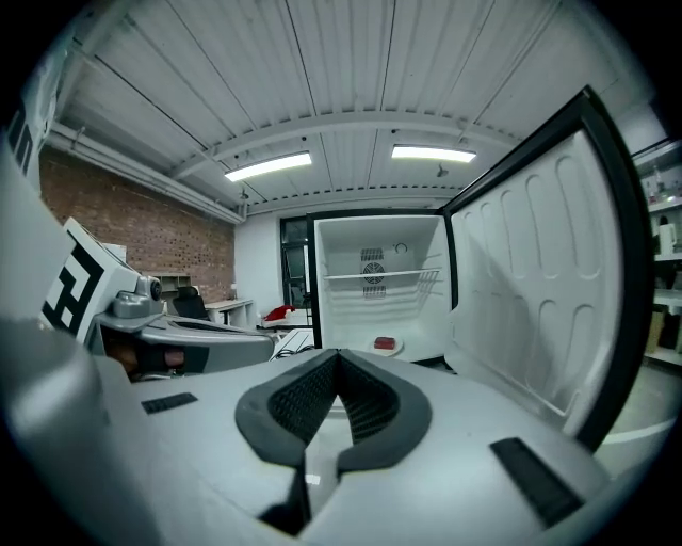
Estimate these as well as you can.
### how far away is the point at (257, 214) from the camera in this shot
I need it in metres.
3.517m, roughly.

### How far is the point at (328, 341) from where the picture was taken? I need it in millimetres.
Somewhere near 451mm.

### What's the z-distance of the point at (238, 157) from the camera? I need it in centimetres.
About 182.4cm from the camera.

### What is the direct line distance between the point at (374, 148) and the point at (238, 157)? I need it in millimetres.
Looks like 2003mm.

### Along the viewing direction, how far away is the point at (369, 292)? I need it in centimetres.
It's 61.7cm away.

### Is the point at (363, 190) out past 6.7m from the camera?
No

